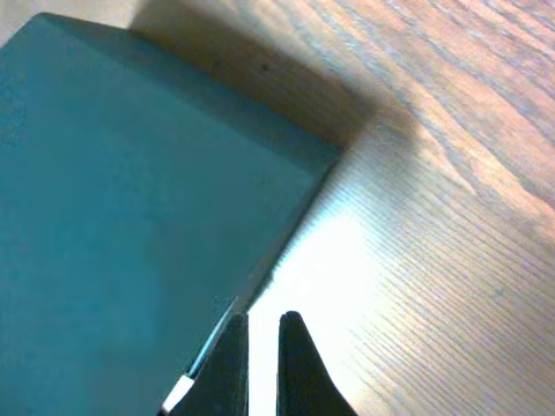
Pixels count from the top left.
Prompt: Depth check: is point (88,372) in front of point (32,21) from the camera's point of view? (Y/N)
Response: Y

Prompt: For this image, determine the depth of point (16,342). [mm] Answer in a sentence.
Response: It's about 167 mm away.

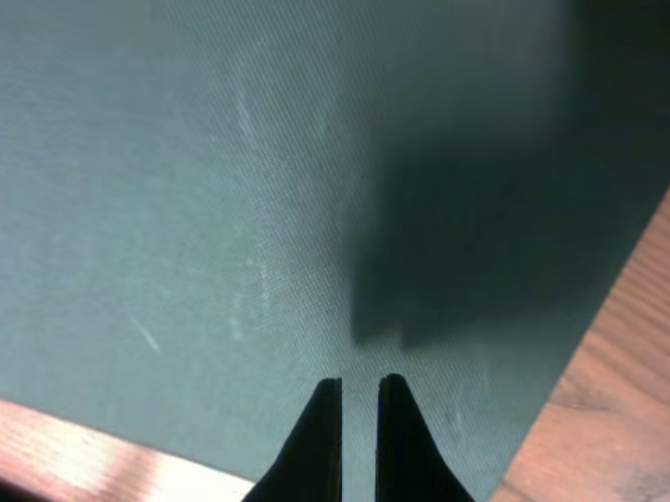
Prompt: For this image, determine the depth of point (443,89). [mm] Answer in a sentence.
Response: It's about 154 mm away.

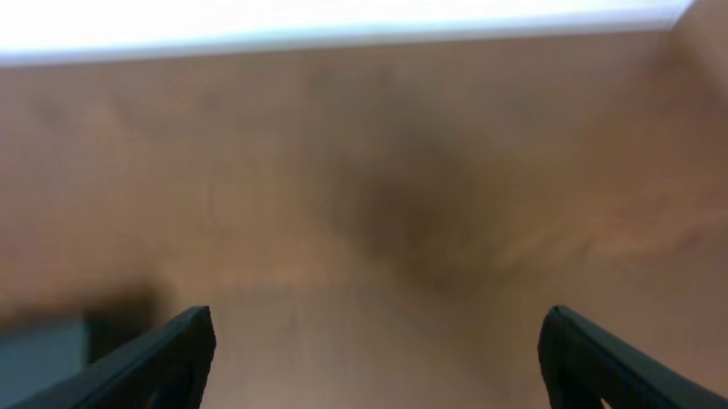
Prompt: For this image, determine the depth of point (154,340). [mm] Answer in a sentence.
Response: It's about 72 mm away.

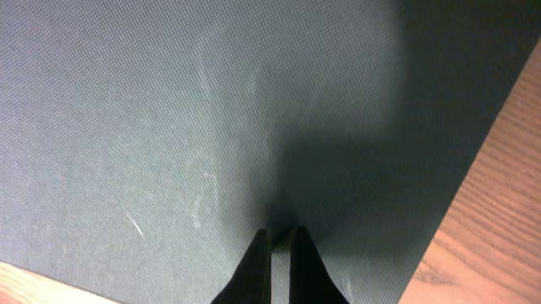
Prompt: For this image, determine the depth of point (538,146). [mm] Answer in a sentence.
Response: It's about 156 mm away.

